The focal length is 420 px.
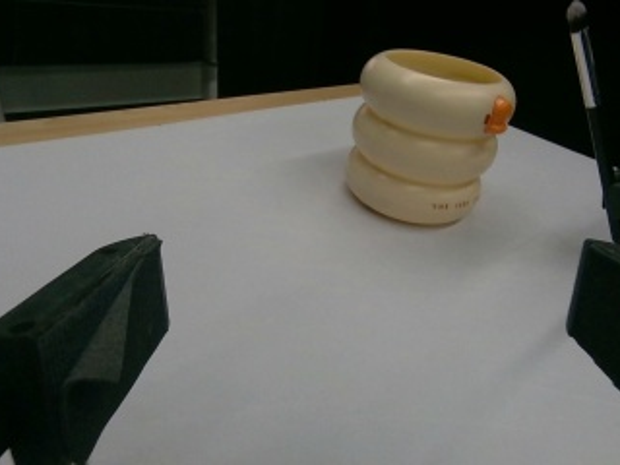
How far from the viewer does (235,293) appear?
0.716ft

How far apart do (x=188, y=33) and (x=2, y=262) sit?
157.8 cm

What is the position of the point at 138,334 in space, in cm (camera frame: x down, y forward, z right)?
(1.9, 7.9, -3.2)

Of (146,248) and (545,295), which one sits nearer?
(146,248)

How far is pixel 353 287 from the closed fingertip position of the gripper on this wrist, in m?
0.124

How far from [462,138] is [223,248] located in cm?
15.7

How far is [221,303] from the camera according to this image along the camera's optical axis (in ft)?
0.692

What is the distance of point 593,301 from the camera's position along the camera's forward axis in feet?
0.269

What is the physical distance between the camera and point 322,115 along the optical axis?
465 mm

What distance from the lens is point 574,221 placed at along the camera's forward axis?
0.332 m

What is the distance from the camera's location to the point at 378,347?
0.656 ft

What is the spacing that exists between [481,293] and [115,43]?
5.301 feet

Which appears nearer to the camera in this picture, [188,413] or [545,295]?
[188,413]

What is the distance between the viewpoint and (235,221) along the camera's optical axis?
27.1cm

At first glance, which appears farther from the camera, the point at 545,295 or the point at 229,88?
the point at 229,88

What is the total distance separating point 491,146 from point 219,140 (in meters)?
0.225

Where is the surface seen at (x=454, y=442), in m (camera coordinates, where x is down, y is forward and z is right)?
(0.084, 0.164, 0.057)

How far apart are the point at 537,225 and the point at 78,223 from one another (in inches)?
12.63

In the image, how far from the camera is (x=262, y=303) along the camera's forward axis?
0.703 feet

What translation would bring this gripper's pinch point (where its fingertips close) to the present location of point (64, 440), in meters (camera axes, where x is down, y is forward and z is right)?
(0.024, -0.051, -0.049)

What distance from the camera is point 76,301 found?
2.53 inches

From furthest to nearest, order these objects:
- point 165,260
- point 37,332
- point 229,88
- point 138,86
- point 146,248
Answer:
point 229,88 → point 138,86 → point 165,260 → point 146,248 → point 37,332

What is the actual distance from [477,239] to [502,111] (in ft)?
0.299

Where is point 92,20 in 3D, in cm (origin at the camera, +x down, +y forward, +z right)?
(-70.8, 140.7, -72.6)

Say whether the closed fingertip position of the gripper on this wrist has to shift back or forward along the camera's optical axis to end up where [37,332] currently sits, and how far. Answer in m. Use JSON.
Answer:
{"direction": "back", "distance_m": 0.056}

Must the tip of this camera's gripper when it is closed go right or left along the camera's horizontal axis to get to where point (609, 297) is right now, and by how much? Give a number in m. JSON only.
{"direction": "right", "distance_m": 0.044}

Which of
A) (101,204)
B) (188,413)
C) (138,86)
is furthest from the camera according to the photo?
(138,86)
